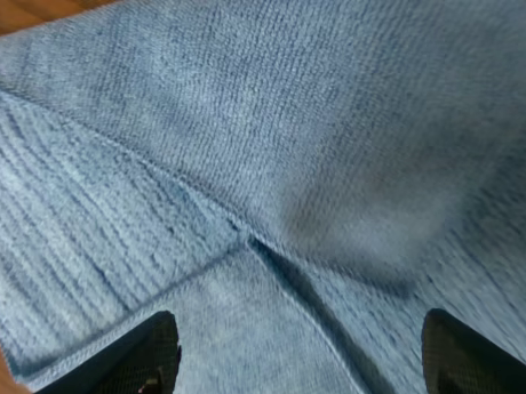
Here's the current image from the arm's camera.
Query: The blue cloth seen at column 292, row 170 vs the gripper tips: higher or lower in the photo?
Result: higher
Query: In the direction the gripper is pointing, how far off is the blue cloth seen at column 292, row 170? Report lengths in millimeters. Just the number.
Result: 54
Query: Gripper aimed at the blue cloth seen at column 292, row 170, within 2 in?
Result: yes
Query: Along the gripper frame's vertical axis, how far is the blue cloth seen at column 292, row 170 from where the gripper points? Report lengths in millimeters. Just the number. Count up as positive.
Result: 27
